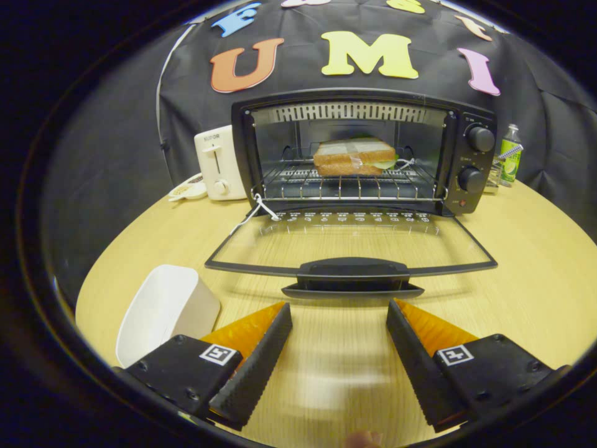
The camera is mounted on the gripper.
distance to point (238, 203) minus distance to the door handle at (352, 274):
26.7cm
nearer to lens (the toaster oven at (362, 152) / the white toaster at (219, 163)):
The toaster oven
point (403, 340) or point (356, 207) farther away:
Point (356, 207)
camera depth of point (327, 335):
13.4cm
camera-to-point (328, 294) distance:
14.4cm
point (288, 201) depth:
29.5cm
